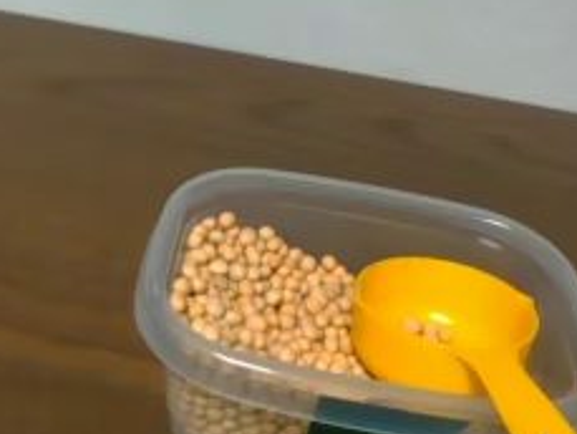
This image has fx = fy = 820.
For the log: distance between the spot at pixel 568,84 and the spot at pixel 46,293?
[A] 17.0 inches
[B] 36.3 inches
A
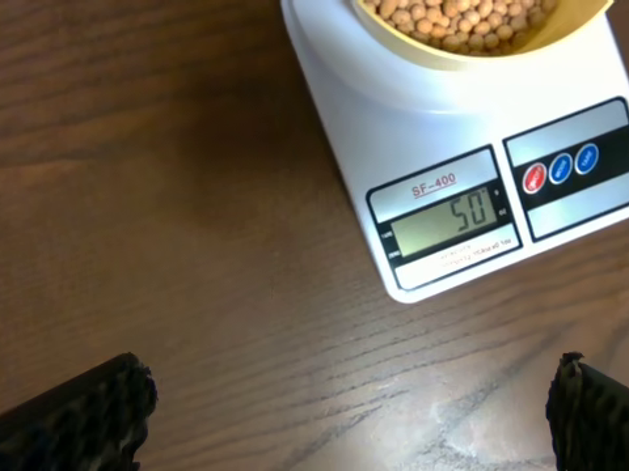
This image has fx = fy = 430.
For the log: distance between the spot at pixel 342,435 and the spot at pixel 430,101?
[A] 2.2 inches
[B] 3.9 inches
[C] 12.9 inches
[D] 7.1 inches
D
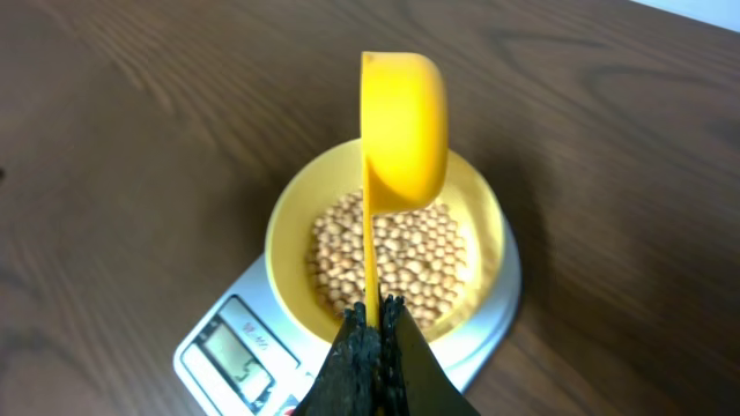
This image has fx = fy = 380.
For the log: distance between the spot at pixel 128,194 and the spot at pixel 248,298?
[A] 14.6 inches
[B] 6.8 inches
B
